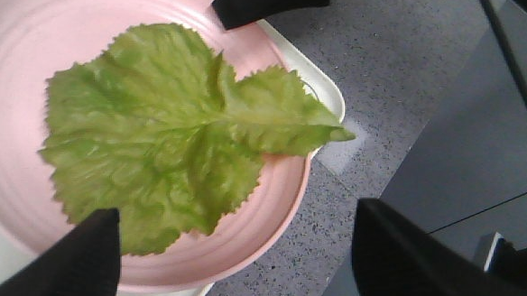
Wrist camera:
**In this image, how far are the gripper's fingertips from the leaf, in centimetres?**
14.6 cm

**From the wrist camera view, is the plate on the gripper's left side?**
yes

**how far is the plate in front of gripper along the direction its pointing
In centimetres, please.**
17.2 cm

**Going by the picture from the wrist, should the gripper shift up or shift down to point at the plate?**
up

